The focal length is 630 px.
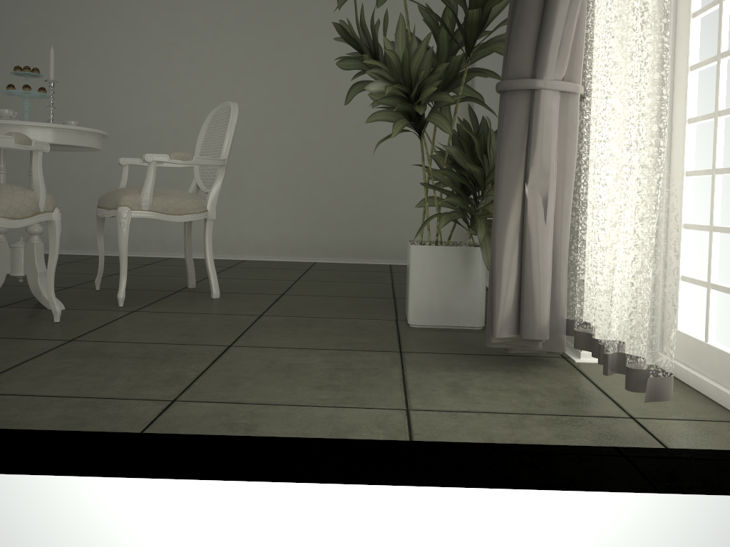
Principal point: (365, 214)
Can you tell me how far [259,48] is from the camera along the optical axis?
5212 mm

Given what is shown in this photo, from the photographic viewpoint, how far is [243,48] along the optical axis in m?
5.21

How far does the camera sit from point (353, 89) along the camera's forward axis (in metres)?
2.86

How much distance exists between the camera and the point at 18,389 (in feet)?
5.65

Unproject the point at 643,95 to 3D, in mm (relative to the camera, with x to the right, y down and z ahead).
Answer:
(677, -288, 1530)

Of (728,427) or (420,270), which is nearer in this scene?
(728,427)

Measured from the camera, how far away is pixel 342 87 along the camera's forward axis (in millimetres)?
5201

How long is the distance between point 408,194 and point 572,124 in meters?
3.16

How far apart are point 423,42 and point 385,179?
8.95 feet

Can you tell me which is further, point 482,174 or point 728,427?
point 482,174

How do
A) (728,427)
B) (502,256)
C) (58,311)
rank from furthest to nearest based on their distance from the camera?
1. (58,311)
2. (502,256)
3. (728,427)

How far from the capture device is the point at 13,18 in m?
5.26

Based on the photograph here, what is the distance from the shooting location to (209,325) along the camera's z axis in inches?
103

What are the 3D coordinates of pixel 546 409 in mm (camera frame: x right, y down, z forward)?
(483, 522, 1676)

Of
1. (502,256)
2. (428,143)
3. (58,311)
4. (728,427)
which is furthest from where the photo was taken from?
(428,143)

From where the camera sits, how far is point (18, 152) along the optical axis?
5.29 m

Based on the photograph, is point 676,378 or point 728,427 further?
point 676,378

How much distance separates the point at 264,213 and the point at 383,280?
149cm

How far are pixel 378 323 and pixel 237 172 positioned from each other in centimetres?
285

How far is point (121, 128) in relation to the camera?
17.3ft

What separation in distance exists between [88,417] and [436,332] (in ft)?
4.78

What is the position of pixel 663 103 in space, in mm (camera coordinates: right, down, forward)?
(737, -273, 1555)

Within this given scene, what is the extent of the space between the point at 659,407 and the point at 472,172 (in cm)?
118
